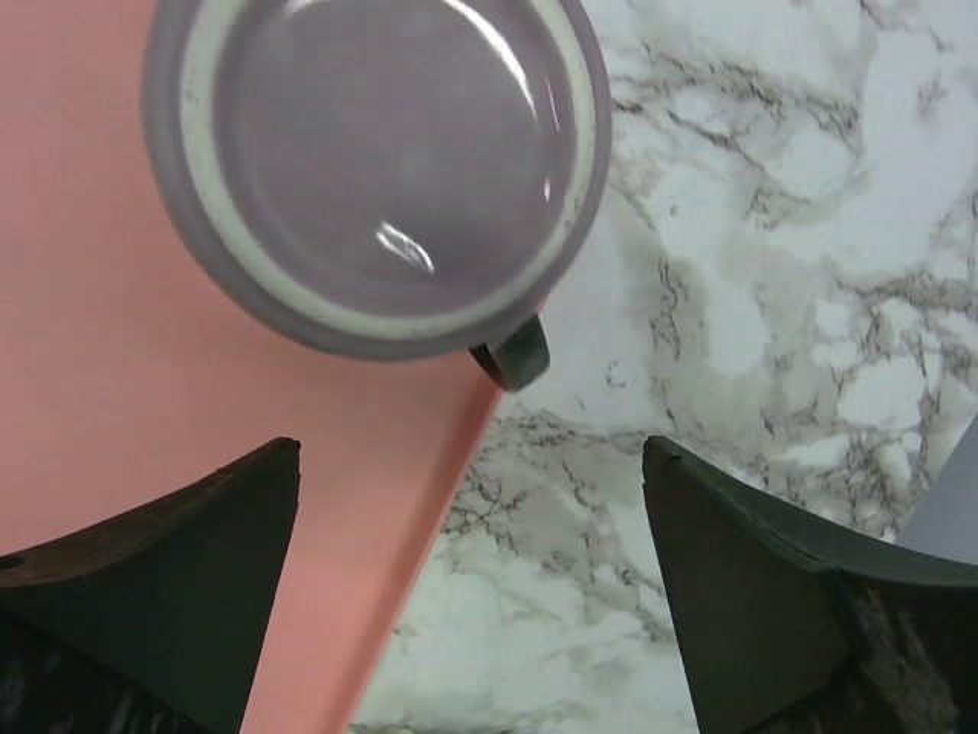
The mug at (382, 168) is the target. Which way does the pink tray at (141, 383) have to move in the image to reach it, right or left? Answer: right
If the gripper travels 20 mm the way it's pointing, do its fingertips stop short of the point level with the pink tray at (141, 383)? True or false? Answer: true
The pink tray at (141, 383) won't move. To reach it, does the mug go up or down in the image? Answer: down
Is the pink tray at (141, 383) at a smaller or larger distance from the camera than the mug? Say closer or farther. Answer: farther
